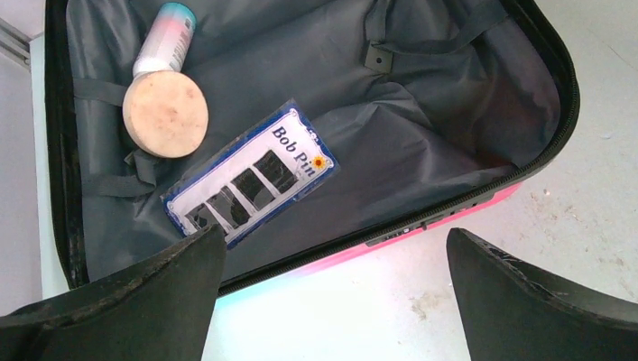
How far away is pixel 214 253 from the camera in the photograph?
14.0cm

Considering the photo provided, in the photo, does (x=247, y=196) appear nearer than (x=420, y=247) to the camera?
No

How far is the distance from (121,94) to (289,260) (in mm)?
292

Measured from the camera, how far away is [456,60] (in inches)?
14.05

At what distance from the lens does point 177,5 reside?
48.4 centimetres

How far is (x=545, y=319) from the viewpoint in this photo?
0.249ft

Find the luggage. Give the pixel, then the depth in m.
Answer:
(459, 126), 0.360 m

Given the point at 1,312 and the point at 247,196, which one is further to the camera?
the point at 1,312

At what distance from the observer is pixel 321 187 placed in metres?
0.367

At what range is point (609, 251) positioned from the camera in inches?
12.27

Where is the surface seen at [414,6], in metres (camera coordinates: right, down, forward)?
(0.098, -0.177, 0.394)

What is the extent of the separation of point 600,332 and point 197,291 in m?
0.105

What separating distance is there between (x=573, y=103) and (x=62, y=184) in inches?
15.73

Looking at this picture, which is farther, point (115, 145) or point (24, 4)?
point (24, 4)

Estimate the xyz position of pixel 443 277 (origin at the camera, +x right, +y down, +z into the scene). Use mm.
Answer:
(112, 87, 341)

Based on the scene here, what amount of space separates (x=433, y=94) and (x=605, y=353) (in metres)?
0.332

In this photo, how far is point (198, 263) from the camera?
125 millimetres

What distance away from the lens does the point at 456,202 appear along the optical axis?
0.240 meters
